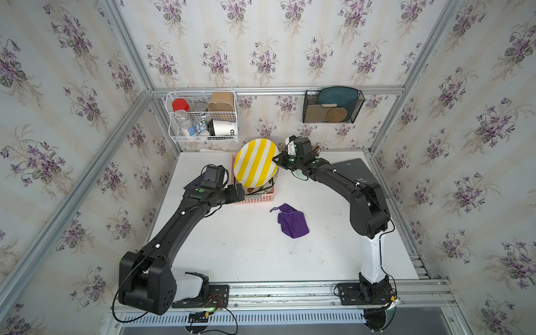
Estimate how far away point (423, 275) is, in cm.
82.2
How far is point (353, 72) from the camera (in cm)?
93.3
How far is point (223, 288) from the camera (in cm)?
75.8
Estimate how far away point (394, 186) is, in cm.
109.5
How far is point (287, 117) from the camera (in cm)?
111.8
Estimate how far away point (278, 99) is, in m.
1.041
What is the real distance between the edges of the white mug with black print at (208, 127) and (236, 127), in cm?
12.7
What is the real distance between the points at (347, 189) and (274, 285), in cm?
47.6
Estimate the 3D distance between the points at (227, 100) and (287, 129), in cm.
40.8
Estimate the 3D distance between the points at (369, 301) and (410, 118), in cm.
81.2
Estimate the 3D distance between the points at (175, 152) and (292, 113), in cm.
72.8
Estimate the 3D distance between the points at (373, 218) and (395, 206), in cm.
60.6
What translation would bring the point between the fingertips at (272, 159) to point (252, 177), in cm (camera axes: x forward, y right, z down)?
2.3, -9.6, 8.6
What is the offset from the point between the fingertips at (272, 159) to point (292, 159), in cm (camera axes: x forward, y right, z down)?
-11.5, 8.1, 0.7
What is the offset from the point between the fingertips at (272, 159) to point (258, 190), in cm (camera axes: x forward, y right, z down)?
3.1, -6.9, 14.6
